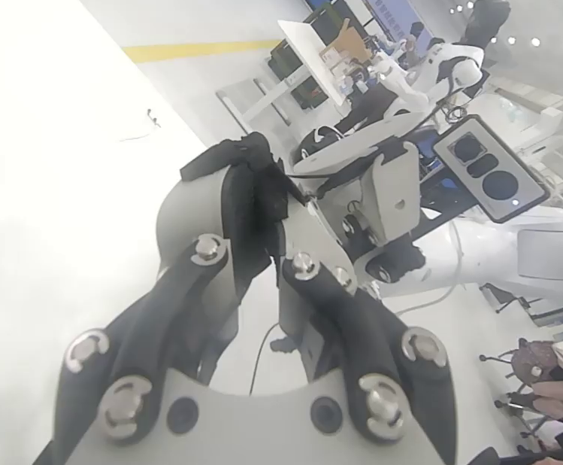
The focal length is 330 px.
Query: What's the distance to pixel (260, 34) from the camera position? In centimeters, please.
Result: I'd say 312.9cm.
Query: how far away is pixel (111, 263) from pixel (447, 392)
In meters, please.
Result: Looks like 0.351m.
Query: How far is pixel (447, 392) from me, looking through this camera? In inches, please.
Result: The camera is 2.9in from pixel (447, 392).
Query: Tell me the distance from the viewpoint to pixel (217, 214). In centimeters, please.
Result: Estimated at 12.2cm.
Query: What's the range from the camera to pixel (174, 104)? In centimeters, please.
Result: Approximately 165.4cm.
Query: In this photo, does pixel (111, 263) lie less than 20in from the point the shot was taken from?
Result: yes
